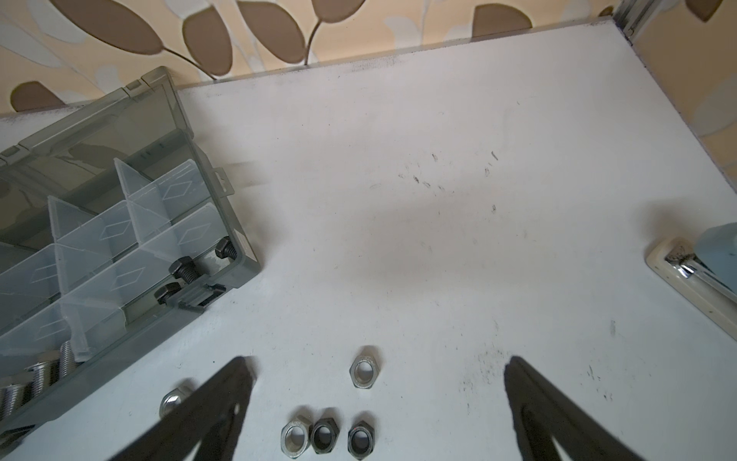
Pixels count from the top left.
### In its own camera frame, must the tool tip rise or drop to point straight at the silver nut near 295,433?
Down.

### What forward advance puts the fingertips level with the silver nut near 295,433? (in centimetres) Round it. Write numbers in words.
Six centimetres.

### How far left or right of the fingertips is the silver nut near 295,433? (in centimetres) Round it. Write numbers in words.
Seven centimetres to the left.

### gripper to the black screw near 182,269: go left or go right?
Left.

